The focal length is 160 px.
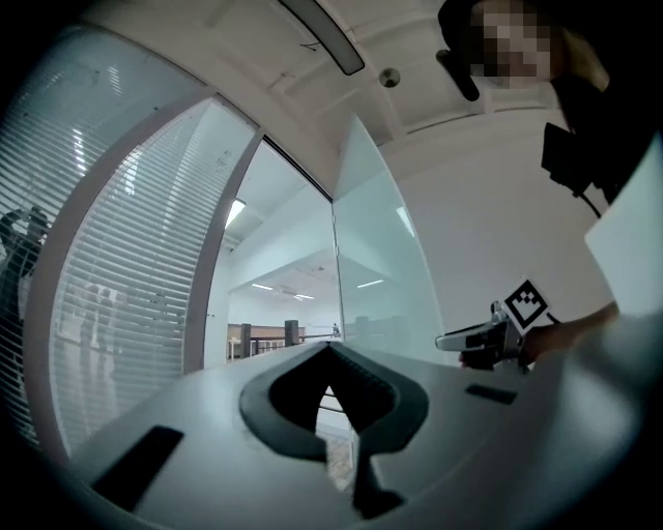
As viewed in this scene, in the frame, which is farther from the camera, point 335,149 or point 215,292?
point 215,292

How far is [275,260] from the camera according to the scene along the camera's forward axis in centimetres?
268.6

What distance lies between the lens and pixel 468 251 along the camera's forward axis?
965 mm

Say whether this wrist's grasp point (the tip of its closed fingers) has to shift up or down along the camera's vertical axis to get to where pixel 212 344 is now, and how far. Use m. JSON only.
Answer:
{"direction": "down", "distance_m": 1.860}

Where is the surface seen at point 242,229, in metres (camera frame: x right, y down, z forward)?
(-2.162, -0.874, 3.511)

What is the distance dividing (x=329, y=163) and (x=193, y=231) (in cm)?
181.5

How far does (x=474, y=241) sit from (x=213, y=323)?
188.97 inches

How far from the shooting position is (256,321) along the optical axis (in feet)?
12.07

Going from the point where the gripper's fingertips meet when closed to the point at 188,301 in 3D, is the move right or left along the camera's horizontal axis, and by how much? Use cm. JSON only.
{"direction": "left", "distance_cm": 42.8}

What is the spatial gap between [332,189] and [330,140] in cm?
128.8

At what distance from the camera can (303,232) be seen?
2471mm

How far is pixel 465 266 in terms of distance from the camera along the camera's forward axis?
3.138 feet

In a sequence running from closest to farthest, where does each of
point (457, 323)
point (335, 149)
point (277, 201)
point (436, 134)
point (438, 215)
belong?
point (457, 323) < point (438, 215) < point (436, 134) < point (335, 149) < point (277, 201)

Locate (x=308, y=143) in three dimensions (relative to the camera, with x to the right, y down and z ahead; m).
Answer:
(-0.229, -1.254, 1.362)

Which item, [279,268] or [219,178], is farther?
[279,268]

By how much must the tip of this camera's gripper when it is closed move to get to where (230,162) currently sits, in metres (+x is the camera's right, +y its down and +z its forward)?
(-0.488, -0.548, 0.483)

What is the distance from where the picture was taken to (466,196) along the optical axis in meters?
1.04

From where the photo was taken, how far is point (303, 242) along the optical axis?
7.852 ft

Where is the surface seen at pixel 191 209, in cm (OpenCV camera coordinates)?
(-48.7, -19.3, 42.1)

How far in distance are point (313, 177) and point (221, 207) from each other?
0.96 metres

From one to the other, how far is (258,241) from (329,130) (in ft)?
8.42

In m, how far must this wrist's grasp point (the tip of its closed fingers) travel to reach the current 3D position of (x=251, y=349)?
3.42

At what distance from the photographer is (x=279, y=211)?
311.2 cm

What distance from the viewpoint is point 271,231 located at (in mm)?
3048

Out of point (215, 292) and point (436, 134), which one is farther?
point (215, 292)

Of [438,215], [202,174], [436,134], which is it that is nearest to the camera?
[202,174]

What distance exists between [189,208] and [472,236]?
1700 millimetres
